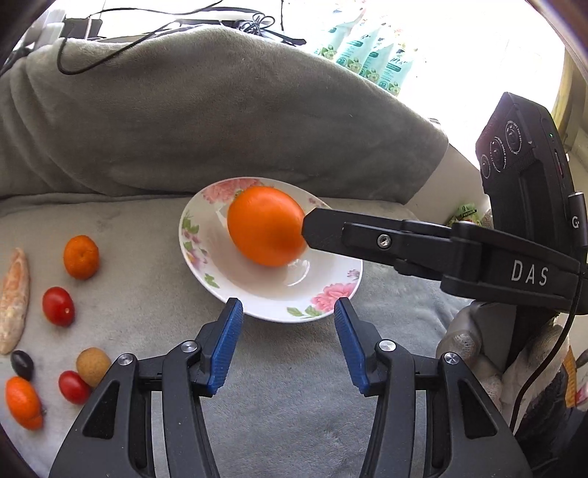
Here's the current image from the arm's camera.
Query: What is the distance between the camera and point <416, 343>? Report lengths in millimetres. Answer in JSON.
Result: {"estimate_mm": 199}
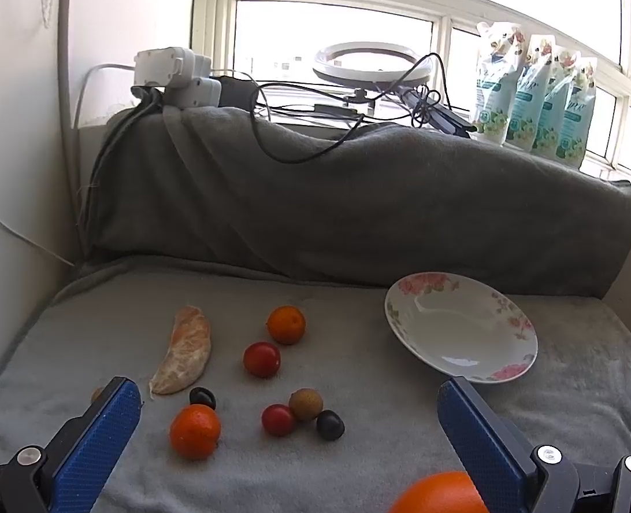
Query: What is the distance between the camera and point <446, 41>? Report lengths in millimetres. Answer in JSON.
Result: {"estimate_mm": 948}
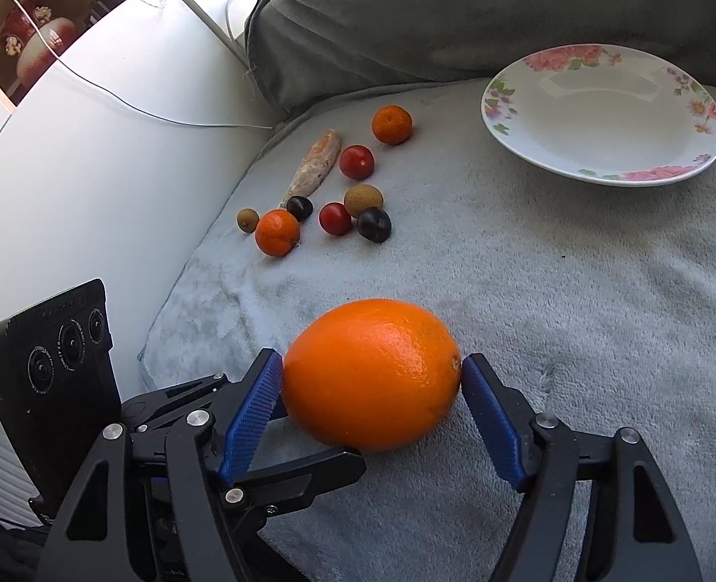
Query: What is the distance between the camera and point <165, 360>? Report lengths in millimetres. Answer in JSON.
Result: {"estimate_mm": 308}
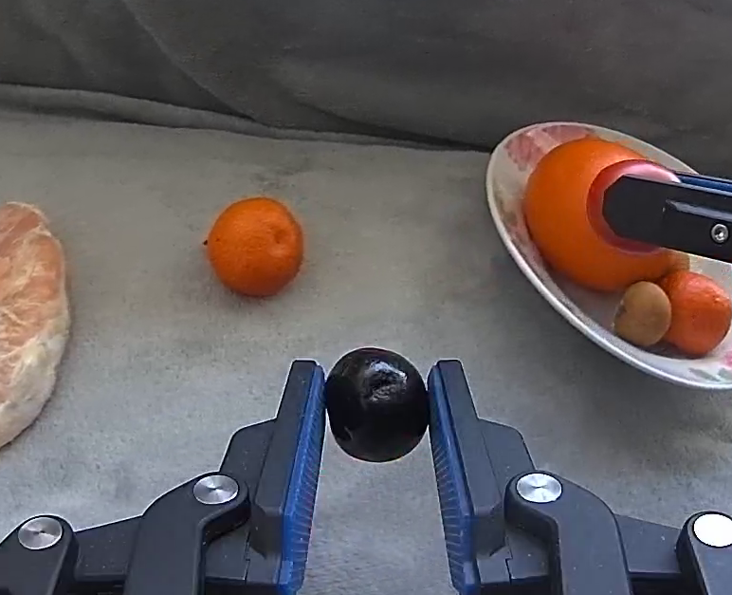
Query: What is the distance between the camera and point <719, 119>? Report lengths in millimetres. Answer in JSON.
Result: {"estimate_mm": 341}
